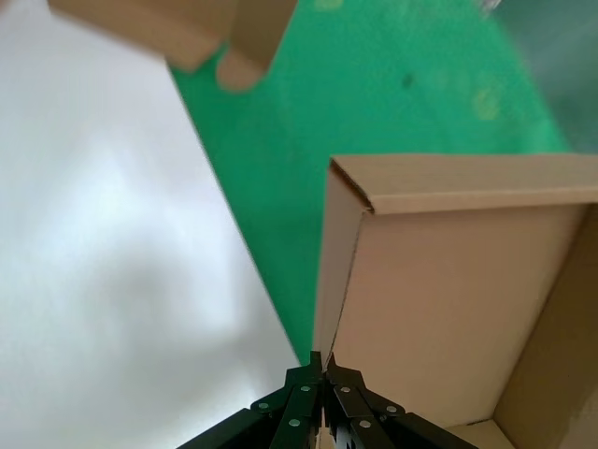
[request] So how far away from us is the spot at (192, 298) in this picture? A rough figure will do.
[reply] 12in.
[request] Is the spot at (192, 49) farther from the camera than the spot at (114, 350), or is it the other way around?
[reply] The spot at (192, 49).
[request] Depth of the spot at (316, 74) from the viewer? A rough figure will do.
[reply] 17in.
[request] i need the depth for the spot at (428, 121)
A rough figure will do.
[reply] 19in.
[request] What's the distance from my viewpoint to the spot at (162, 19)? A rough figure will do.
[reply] 14in.
